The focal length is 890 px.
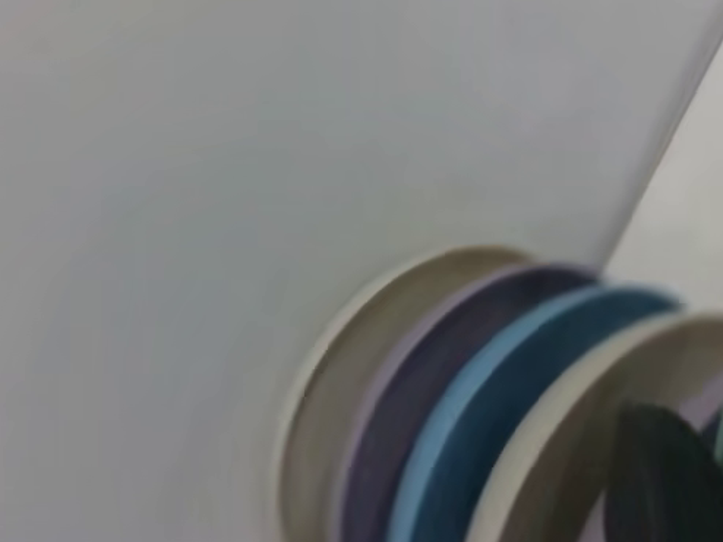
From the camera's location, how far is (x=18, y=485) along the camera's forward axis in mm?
316

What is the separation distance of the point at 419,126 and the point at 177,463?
0.174 metres

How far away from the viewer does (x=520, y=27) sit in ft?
1.364

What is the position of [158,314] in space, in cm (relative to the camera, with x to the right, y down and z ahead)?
(-7.5, 1.6, 33.2)

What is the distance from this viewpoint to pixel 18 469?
31.4cm

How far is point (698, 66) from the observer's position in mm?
526

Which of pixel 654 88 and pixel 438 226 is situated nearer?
pixel 438 226

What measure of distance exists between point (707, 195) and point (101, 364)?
35.3cm

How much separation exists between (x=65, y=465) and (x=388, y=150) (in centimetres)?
18.0

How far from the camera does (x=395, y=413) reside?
1.097ft

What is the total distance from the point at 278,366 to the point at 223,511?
6.5 cm

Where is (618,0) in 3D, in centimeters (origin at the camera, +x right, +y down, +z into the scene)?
(13.1, -13.8, 45.9)

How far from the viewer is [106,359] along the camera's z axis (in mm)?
323

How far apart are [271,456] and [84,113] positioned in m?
0.166

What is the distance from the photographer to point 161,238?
0.323 m

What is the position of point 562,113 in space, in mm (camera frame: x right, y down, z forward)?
(102, -80, 456)

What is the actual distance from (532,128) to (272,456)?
202mm

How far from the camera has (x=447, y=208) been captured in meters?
0.418

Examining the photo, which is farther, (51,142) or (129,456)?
(129,456)

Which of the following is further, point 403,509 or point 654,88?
point 654,88

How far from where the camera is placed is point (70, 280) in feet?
1.003

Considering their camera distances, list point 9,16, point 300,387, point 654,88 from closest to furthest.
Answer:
point 9,16 → point 300,387 → point 654,88

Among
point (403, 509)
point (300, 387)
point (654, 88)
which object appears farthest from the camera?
point (654, 88)
